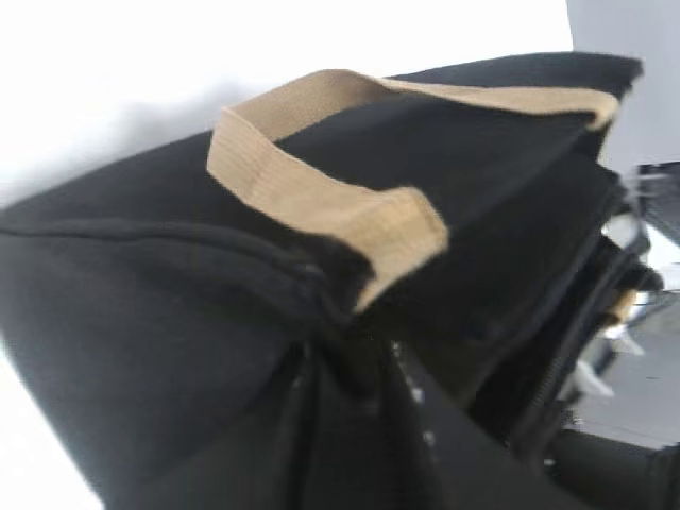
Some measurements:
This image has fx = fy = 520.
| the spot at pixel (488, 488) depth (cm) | 6.6 |
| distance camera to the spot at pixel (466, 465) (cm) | 7.2 |
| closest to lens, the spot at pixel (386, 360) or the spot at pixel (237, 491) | spot at pixel (237, 491) |
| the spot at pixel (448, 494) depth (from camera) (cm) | 6.5 |
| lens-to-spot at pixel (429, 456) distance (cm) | 7.4 |
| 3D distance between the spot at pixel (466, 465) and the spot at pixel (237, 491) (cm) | 3.1 |
